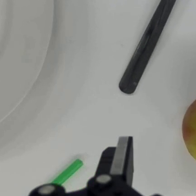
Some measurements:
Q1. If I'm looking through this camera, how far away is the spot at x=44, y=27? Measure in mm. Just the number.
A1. 267

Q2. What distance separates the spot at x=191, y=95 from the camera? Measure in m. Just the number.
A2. 0.281

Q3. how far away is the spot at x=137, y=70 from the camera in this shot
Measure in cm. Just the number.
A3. 28.2

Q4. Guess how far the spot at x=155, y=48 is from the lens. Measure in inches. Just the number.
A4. 11.0

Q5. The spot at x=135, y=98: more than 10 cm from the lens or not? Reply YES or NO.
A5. YES.

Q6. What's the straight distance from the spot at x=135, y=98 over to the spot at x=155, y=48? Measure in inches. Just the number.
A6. 1.9

